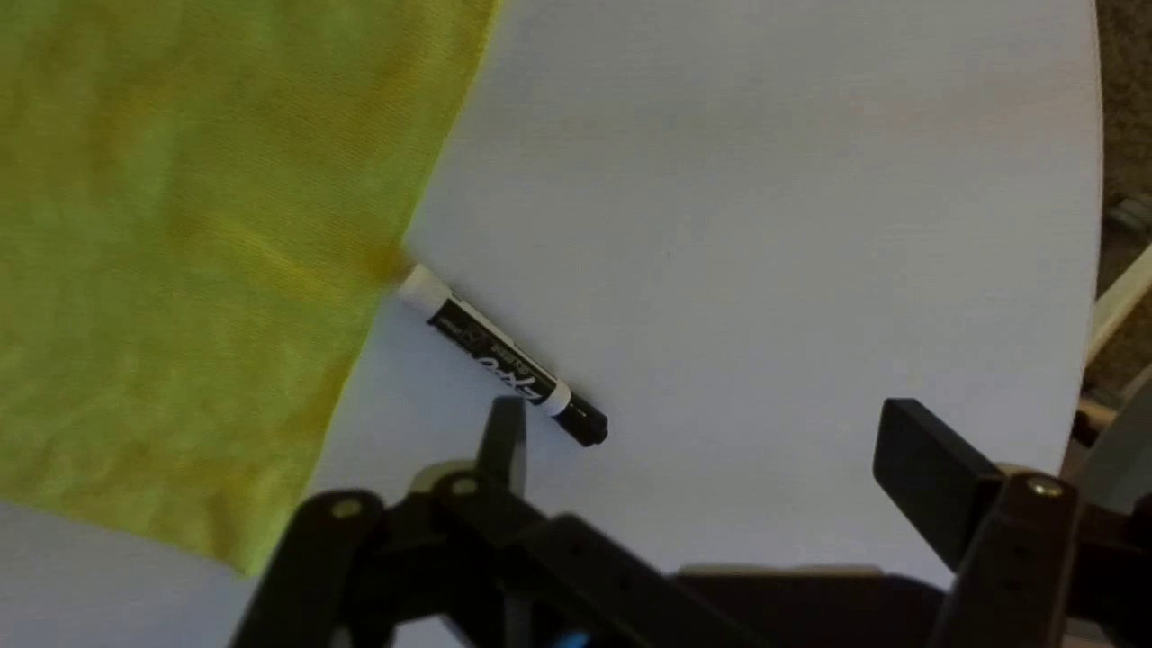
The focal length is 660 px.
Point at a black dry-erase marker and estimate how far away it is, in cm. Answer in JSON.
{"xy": [426, 293], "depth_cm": 27.4}
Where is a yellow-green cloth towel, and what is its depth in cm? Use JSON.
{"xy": [226, 127], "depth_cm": 25.0}
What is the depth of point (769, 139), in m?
0.27
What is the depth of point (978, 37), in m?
0.26
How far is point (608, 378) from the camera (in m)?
0.32
